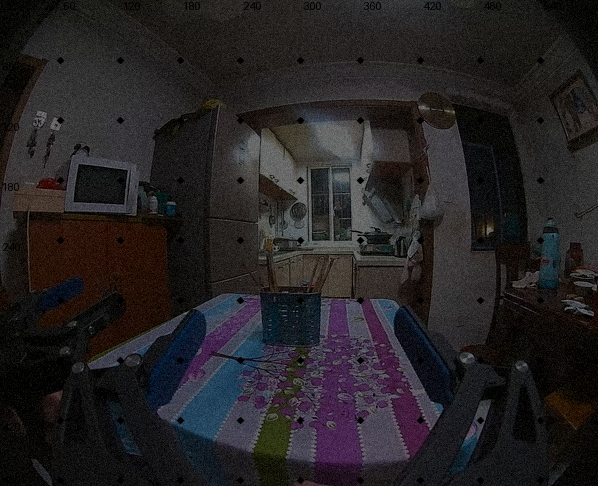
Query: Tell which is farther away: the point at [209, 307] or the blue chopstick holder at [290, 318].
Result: the point at [209, 307]
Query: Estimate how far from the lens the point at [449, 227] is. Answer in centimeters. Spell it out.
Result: one hundred forty-five centimetres
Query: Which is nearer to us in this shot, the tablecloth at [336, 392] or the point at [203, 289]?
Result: the tablecloth at [336, 392]
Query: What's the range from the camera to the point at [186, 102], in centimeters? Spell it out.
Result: one hundred fifty-three centimetres
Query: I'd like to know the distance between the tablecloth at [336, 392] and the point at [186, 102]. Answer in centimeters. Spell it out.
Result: two hundred twenty centimetres
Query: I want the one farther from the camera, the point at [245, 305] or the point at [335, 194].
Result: the point at [335, 194]
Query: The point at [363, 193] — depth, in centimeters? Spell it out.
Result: three hundred twenty-seven centimetres
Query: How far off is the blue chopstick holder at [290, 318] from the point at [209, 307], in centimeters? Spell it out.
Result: forty-three centimetres
